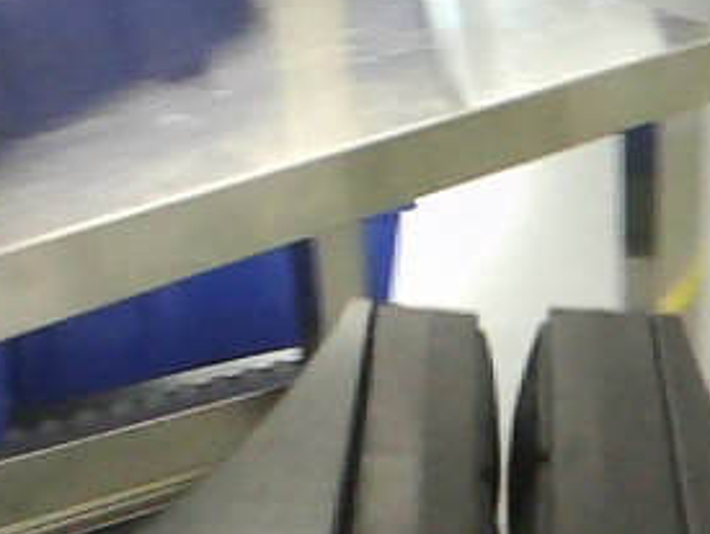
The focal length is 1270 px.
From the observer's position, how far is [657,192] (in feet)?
2.321

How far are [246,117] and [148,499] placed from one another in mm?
584

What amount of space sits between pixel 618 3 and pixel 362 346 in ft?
2.168

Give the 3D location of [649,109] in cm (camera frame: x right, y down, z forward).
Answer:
(15.4, -8.1, 65.3)

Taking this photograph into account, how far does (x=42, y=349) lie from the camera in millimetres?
1240

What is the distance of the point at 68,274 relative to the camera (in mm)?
511

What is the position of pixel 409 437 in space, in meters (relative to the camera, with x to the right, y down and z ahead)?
(0.004, 0.013, 0.099)

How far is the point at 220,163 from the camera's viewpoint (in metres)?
0.564

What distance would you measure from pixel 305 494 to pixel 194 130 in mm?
529

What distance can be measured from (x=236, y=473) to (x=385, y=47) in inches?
24.35

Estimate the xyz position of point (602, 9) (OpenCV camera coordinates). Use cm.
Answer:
(14.4, -15.0, 72.5)

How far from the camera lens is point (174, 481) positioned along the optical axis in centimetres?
113.1

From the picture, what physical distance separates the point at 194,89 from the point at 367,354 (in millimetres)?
577

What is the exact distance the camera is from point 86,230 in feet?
1.660

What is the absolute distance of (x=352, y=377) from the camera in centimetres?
10.6

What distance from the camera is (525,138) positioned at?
61.3cm

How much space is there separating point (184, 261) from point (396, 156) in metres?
0.109

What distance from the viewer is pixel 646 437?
9.6 centimetres
